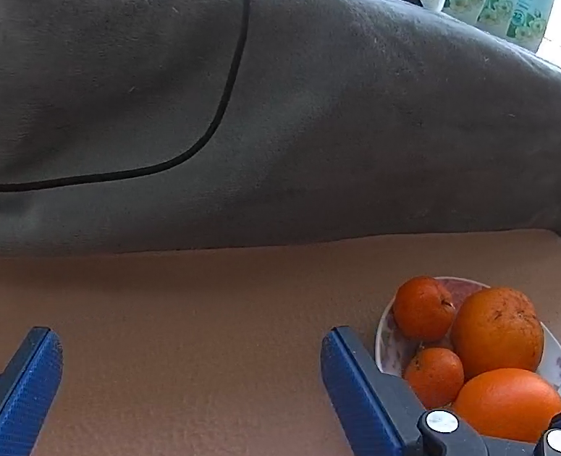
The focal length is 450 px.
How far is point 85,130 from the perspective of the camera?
0.21m

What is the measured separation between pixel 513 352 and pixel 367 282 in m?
0.12

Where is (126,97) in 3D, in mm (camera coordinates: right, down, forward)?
(-76, -67, 208)

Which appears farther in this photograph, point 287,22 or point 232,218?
point 232,218

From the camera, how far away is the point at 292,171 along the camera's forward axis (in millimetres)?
255

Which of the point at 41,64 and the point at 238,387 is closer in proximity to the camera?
the point at 41,64

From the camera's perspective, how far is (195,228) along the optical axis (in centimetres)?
25.9

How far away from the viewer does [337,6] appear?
224 millimetres

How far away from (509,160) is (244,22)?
272 mm

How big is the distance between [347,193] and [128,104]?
14.9cm

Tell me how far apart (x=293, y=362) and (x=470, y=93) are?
0.709ft

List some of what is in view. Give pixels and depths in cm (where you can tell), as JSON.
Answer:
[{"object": "peach-coloured cloth table cover", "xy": [187, 300], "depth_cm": 26.8}, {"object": "black cable", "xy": [85, 180]}]

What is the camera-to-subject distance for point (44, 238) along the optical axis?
230mm

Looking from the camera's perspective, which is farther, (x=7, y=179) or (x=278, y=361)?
(x=278, y=361)

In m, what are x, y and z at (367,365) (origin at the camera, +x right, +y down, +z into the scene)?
(0.021, 0.032, 0.100)

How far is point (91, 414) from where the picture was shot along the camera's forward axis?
0.20 metres

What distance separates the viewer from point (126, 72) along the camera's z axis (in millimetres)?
199

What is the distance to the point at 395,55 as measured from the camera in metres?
0.24
